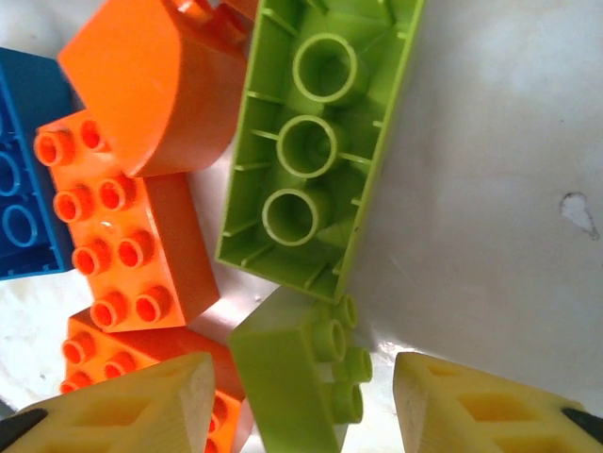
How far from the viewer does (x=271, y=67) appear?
0.263 ft

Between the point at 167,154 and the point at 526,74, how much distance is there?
82mm

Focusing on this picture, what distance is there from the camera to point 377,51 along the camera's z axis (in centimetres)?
8.1

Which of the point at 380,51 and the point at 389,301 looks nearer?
the point at 380,51

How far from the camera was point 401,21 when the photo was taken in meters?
0.078

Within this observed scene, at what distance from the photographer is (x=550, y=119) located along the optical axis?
3.21 inches

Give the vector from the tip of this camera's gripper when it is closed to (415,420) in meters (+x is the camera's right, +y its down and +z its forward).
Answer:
(0.023, 0.005, -0.016)

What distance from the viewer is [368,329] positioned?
107 millimetres

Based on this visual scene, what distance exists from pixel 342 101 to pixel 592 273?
0.070 meters

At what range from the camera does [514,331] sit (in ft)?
0.308

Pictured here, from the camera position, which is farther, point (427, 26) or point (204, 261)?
point (204, 261)

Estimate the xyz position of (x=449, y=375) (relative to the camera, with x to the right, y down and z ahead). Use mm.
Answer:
(31, 30, 76)

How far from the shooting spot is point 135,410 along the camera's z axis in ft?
0.231

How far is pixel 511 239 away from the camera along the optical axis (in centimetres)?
9.0

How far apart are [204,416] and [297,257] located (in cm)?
4.3

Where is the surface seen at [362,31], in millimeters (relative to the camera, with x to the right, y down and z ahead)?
(13, -44, 82)

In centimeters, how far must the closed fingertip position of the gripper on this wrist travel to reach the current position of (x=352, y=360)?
1.3

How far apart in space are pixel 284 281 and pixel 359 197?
0.027 meters

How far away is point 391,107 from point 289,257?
44 mm

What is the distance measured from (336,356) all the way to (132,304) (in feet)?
0.203

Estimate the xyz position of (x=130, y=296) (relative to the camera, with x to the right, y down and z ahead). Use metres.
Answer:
(-0.050, 0.019, 0.107)

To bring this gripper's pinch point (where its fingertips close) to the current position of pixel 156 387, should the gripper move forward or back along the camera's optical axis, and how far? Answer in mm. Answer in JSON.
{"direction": "back", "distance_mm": 22}

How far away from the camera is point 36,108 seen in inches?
4.20

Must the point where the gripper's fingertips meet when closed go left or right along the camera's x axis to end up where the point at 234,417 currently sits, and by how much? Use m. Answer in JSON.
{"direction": "left", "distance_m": 0.020}
